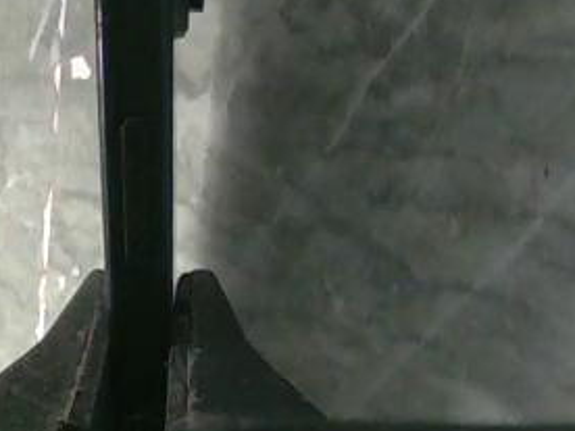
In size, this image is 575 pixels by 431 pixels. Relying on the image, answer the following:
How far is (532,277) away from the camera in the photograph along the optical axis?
134 millimetres

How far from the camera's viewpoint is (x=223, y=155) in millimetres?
176

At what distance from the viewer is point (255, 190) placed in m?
0.172

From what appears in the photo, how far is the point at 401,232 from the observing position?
5.86 inches

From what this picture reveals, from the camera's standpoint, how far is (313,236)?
164 millimetres

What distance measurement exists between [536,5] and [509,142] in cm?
1.9

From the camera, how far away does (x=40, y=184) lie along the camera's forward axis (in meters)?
0.233

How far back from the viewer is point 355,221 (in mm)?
155

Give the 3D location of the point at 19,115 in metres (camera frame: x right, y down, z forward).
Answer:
(-0.071, -0.026, 0.232)

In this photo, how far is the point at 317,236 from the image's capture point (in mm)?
162

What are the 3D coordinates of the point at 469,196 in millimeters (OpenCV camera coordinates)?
(27, -3, 138)

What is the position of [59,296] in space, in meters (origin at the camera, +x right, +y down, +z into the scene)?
(-0.062, 0.022, 0.239)

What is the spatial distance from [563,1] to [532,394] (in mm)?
57

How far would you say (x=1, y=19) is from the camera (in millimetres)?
228

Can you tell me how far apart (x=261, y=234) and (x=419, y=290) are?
3.7cm

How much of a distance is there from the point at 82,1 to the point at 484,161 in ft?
0.351

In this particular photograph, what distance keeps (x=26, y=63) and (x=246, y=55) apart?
84 millimetres
